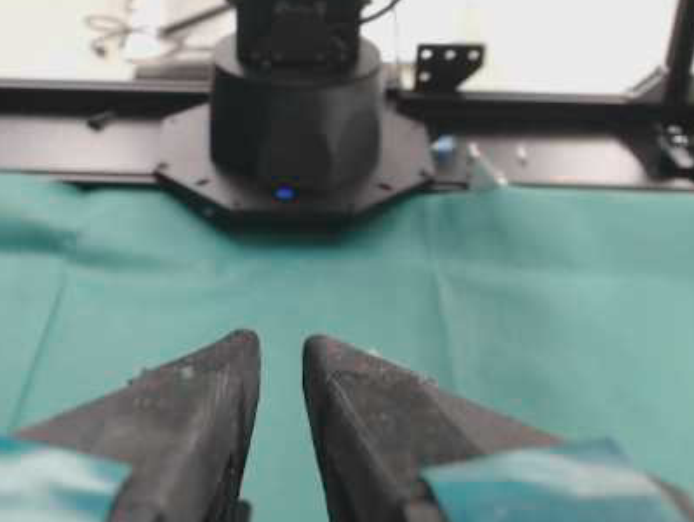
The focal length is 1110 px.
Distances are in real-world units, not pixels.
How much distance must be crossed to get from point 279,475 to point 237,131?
292 mm

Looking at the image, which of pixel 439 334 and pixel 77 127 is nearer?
pixel 439 334

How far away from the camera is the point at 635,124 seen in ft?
3.218

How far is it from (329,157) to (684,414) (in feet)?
0.961

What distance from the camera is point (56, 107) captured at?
0.930 meters

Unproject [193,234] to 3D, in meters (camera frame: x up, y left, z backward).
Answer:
(0.019, 0.107, -0.768)

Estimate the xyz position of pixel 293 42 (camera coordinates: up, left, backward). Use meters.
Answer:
(0.145, 0.036, -0.743)

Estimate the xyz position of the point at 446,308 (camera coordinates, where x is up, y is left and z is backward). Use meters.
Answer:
(-0.031, -0.064, -0.720)

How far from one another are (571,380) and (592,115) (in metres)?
0.384

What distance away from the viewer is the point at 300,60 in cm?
75.1

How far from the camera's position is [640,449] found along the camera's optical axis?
604mm

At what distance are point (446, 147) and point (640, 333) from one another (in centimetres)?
25.2

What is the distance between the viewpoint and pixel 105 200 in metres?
0.796

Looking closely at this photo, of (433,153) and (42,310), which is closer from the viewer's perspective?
(42,310)

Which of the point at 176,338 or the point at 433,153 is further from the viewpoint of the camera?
the point at 433,153

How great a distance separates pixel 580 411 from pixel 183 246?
288 millimetres

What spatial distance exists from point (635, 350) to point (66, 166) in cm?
43.6

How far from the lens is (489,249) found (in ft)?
2.578

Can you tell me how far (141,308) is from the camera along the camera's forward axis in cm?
69.5

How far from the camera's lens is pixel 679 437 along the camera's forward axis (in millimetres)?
617

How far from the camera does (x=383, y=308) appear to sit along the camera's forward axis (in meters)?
0.715
